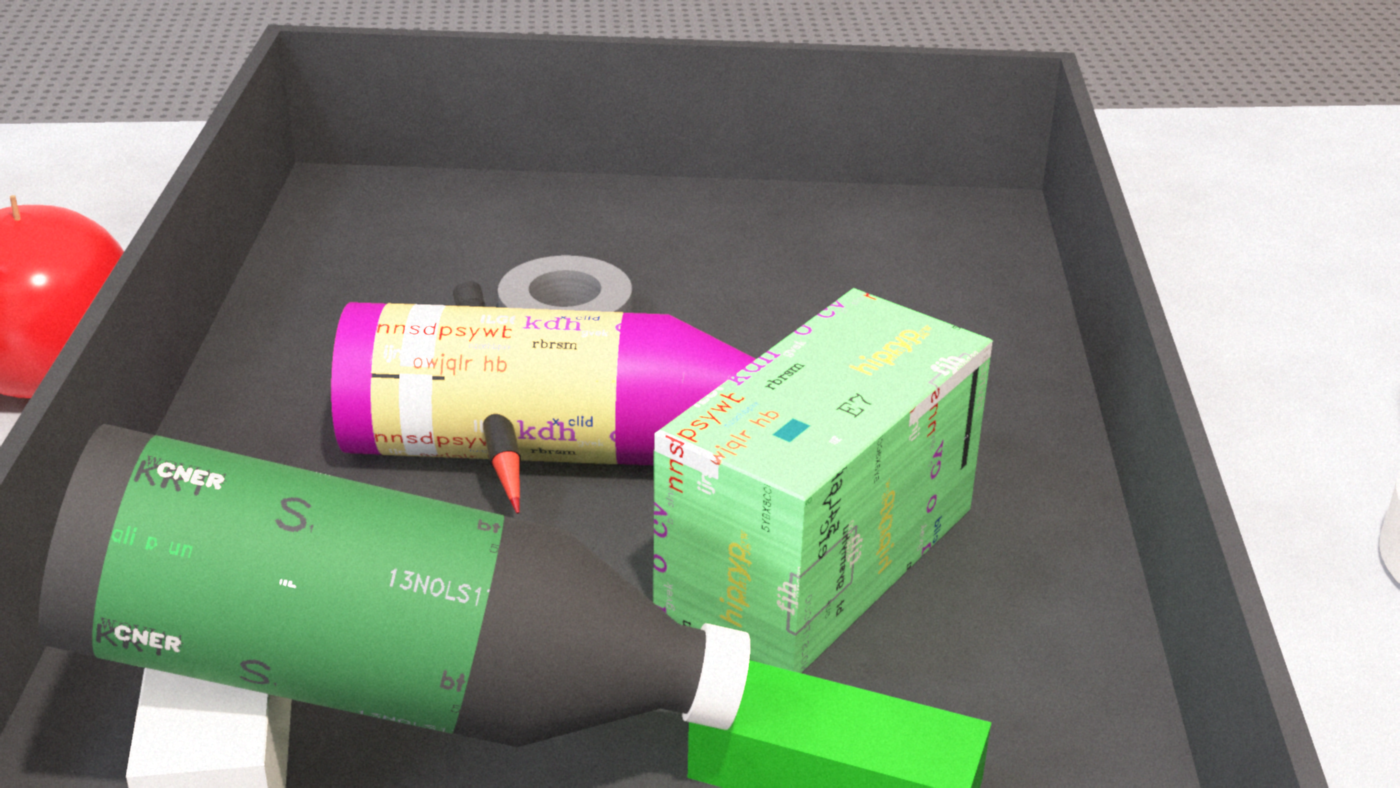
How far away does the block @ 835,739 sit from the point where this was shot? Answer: The depth is 0.546 metres.
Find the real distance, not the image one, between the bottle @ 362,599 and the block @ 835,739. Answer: 0.152 metres or so.
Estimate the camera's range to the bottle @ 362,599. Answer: Its depth is about 0.499 metres.
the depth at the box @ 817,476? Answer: 0.570 metres.
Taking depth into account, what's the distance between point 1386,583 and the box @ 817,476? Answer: 0.237 metres
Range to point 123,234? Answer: Approximately 0.859 metres.
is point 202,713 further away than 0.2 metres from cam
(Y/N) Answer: Y
